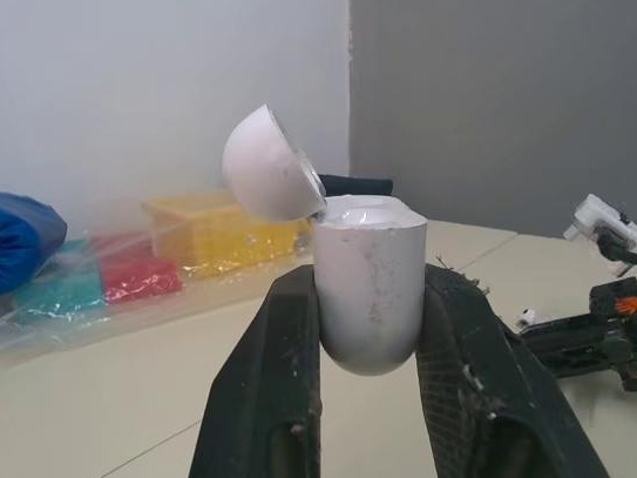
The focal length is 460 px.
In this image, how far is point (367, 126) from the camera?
914 millimetres

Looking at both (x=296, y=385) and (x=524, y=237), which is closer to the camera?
(x=296, y=385)

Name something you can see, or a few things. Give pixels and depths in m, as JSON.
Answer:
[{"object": "white earbud case", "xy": [367, 282], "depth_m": 0.076}]

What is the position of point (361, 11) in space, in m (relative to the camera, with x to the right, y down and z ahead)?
(0.083, -0.434, 0.868)

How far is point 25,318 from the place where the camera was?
0.39m

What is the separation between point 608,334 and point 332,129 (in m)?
0.75

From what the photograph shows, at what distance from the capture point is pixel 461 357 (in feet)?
0.21

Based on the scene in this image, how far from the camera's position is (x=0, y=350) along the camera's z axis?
0.34 m

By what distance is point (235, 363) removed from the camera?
6.7cm

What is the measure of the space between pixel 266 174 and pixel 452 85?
31.89 inches

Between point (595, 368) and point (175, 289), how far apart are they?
0.36 m

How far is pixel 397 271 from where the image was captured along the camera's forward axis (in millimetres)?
77

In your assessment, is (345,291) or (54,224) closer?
(345,291)

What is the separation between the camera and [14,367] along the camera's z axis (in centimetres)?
32.0

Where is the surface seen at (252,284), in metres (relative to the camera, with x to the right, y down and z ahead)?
(-0.066, 0.046, 0.464)

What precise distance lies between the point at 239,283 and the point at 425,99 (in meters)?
0.55

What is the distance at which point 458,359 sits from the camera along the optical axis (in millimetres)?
64

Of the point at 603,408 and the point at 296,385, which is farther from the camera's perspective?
the point at 603,408
